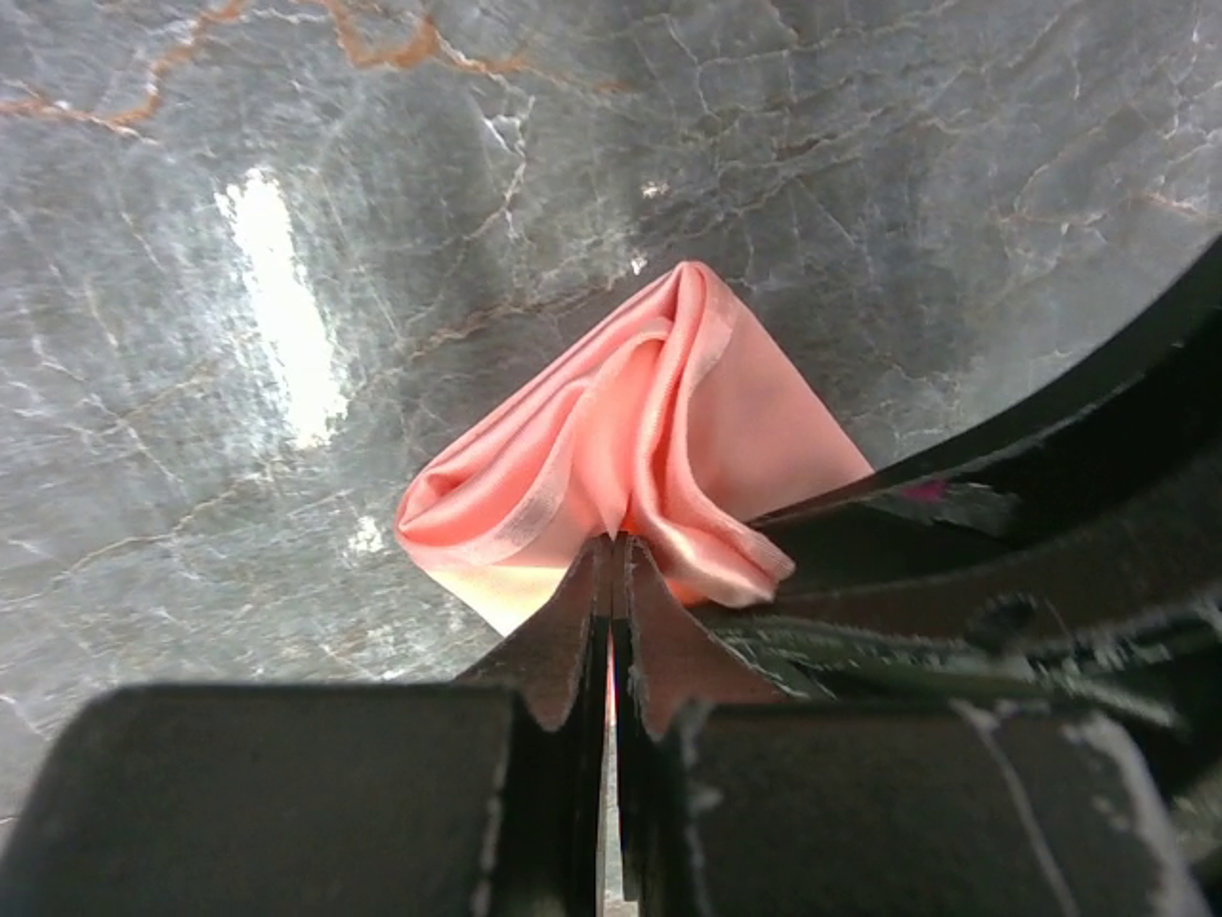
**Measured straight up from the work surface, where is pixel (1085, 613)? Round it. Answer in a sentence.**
Measured up from the work surface, pixel (1085, 613) is at 4 inches.

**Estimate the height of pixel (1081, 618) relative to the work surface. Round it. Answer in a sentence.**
Measured up from the work surface, pixel (1081, 618) is at 4 inches.

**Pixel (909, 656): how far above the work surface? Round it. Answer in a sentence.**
Relative to the work surface, the height of pixel (909, 656) is 3 inches.

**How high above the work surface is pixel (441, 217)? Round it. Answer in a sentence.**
Measured up from the work surface, pixel (441, 217) is at 0 inches.

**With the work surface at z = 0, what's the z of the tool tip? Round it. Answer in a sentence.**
To bring its tips level with the work surface, the hand must descend 1 inch.

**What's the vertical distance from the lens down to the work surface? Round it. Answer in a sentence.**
The camera is 6 inches above the work surface.

